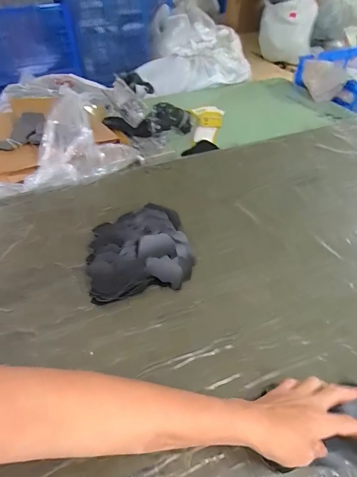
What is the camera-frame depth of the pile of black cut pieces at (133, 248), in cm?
55.9
